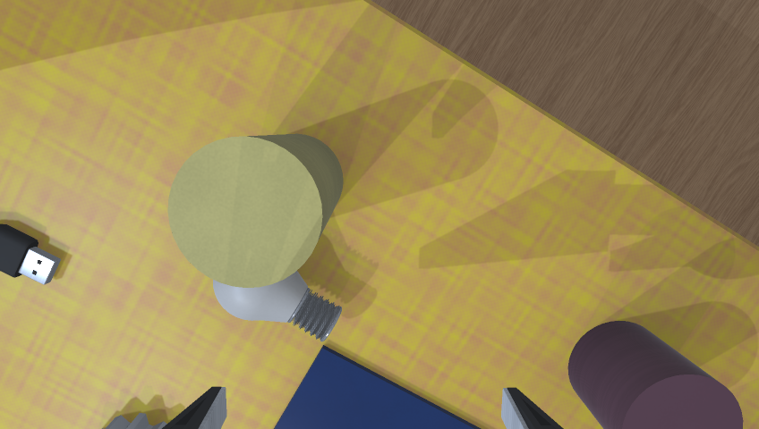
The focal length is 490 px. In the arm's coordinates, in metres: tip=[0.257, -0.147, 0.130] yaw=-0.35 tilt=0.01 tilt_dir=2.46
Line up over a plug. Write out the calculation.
Plug: pixel (25, 256)
Spot straight below the gripper: (368, 297)
Error right in the picture ≈ -0.145 m
Error up in the picture ≈ 0.018 m
Picture right, in the arm's axes = (cos(yaw), sin(yaw)) = (cos(-0.35), sin(-0.35)) = (0.939, -0.343)
Picture up, in the arm's axes = (-sin(yaw), cos(yaw)) = (0.343, 0.939)
Move = error right × picture right + error up × picture up = -0.145 × (0.939, -0.343) + 0.018 × (0.343, 0.939) = (-0.130, 0.067) m
Goal = tip + move = (0.257, -0.147) + (-0.130, 0.067) = (0.127, -0.080) m
Distance to move = √((-0.130)² + 0.067²) = 0.146 m
Lined up to begin with (within 0.02 m)? 0.146 ≥ 0.02, so no
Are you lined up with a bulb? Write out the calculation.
Bulb: pixel (281, 305)
Spot straight below the gripper: (368, 297)
Error right in the picture ≈ -0.033 m
Error up in the picture ≈ 0.006 m
Picture right, in the arm's axes = (cos(yaw), sin(yaw)) = (cos(-0.35), sin(-0.35)) = (0.939, -0.343)
Picture up, in the arm's axes = (-sin(yaw), cos(yaw)) = (0.343, 0.939)
Move = error right × picture right + error up × picture up = -0.033 × (0.939, -0.343) + 0.006 × (0.343, 0.939) = (-0.029, 0.017) m
Goal = tip + move = (0.257, -0.147) + (-0.029, 0.017) = (0.228, -0.130) m
Distance to move = √((-0.029)² + 0.017²) = 0.034 m
Lined up (within 0.02 m)? 0.034 ≥ 0.02, so no
